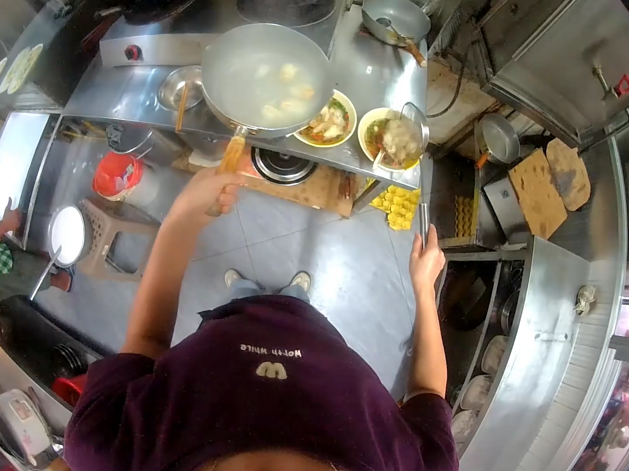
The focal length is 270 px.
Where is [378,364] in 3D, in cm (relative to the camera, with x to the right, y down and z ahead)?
(37.6, 73.1, 137.8)

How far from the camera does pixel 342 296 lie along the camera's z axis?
1.416 metres

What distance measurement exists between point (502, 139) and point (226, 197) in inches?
49.35

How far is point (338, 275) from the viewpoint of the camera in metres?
1.432

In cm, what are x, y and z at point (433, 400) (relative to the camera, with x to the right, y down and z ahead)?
(16.7, 22.5, 29.2)

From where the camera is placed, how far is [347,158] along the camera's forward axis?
688 millimetres

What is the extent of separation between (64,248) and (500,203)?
5.971 feet

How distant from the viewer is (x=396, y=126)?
2.077 ft

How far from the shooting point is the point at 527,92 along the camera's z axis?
490mm

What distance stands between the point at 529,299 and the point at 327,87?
2.743 ft

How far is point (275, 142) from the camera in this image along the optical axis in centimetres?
66.1

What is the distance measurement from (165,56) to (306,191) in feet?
2.613

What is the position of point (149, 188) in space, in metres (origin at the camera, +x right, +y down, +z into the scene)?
(-0.908, -0.258, 1.277)

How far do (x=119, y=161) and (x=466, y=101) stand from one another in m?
1.806

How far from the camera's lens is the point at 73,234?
778mm

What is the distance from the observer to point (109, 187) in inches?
44.24

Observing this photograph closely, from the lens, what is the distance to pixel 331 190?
119.9 cm
